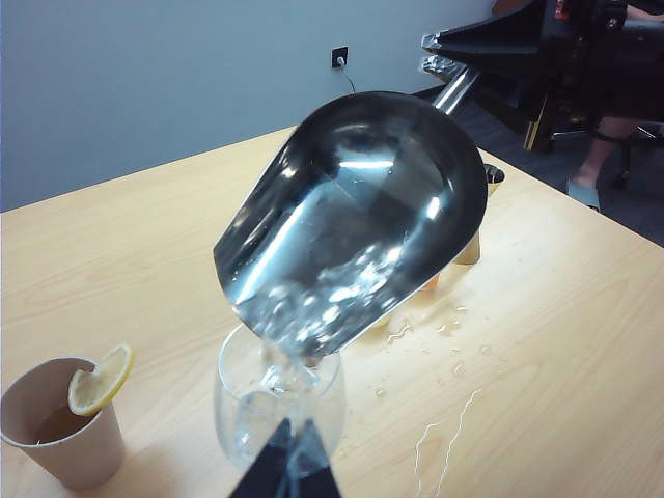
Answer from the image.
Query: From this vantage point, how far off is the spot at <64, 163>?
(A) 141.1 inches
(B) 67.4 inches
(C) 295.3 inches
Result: B
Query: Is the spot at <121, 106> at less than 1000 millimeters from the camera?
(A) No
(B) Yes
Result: A
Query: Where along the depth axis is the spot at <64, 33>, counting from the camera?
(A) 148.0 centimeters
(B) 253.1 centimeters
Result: A
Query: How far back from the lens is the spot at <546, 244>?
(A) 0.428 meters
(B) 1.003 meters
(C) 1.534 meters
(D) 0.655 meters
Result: D
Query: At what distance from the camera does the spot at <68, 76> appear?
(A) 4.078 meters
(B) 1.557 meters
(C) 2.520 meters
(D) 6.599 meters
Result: B
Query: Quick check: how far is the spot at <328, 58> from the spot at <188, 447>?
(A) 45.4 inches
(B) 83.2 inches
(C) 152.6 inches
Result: B
